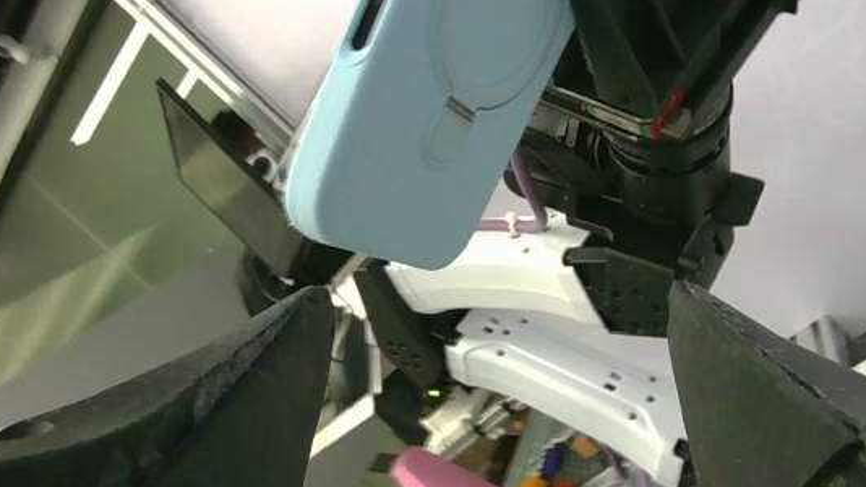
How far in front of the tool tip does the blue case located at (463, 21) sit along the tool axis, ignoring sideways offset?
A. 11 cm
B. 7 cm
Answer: B.
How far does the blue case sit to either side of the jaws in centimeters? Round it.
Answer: Left 1 cm.
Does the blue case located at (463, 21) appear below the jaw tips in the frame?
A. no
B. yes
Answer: A.
